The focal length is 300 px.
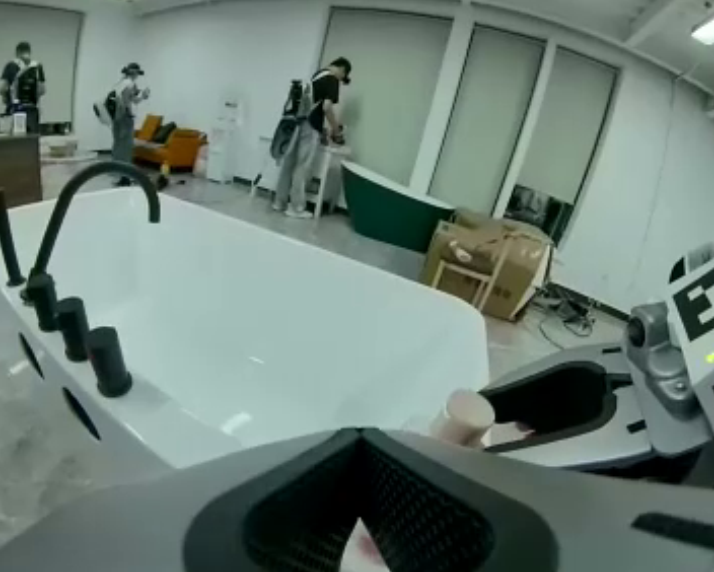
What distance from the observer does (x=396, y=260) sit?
287.9 cm

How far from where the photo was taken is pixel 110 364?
30.8 centimetres

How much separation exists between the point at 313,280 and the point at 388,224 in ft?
7.514

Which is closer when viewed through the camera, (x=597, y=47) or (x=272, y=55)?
(x=597, y=47)

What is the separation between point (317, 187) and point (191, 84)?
2891 millimetres

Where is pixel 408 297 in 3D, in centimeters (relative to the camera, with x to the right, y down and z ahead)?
(15.5, 3.4, 91.4)

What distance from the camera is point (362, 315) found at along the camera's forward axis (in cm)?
96.6

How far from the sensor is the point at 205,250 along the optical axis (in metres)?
1.072

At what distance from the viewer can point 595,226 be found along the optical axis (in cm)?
289.2

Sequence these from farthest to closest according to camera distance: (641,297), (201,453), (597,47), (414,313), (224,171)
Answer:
(224,171)
(641,297)
(597,47)
(414,313)
(201,453)

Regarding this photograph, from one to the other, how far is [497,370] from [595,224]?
8.046 feet

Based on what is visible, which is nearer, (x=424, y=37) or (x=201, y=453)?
(x=201, y=453)

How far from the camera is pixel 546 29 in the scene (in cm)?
235.8

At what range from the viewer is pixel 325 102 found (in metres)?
2.719

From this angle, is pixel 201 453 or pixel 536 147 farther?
pixel 536 147

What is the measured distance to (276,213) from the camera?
328.1 cm

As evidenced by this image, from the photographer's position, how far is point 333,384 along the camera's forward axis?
3.379ft

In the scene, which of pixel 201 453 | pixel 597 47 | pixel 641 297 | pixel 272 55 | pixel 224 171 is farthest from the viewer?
pixel 224 171

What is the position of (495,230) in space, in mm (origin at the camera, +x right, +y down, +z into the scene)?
(1106, -440, 2299)

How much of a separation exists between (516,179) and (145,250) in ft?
11.475

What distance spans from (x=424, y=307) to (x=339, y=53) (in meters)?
3.724

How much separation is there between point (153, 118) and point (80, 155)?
1.466m

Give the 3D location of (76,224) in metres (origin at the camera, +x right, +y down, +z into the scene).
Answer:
(-1.053, -0.225, 0.900)
